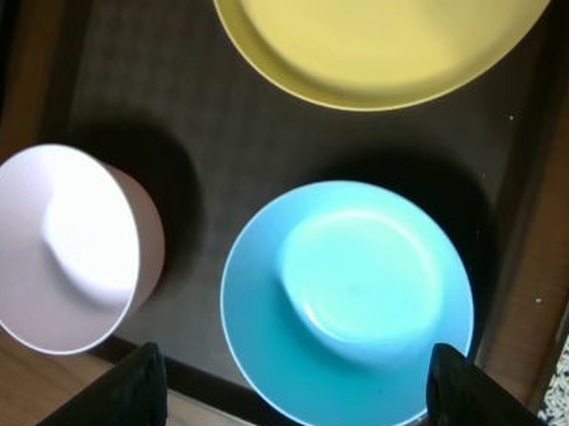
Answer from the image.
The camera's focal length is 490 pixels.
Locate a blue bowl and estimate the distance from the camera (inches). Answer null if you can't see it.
(346, 301), 10.5 inches
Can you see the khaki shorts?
No
